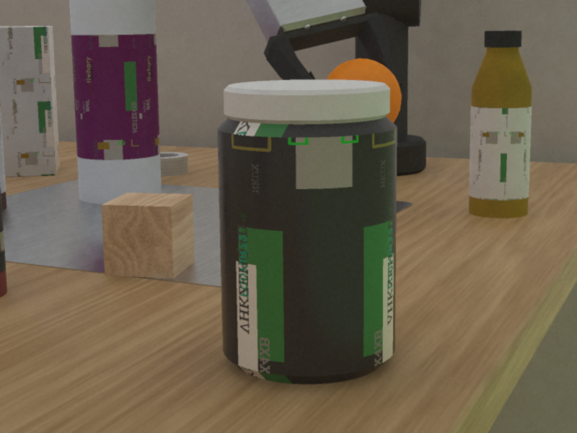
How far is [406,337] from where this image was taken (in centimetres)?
54.8

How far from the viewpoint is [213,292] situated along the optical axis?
0.641 m

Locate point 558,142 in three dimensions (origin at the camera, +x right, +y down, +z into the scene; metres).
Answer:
(0.310, -0.085, 1.198)

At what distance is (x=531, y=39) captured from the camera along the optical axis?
3.901 ft

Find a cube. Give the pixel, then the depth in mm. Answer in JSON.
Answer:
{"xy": [148, 234], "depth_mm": 671}

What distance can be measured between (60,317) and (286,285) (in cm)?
18.1

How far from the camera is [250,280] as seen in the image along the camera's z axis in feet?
1.557

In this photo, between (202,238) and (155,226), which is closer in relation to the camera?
(155,226)

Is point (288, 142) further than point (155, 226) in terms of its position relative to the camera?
No

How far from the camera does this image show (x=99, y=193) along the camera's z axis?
0.941 meters

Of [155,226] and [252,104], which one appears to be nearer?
[252,104]

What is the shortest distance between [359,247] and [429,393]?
0.237 feet

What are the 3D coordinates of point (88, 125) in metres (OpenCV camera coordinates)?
(-0.179, -0.081, 0.933)

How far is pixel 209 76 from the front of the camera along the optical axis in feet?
4.448

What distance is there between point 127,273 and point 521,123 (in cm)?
35.7

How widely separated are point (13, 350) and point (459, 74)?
809mm

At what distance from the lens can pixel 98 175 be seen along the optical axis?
36.91 inches

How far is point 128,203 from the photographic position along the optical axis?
67.6cm
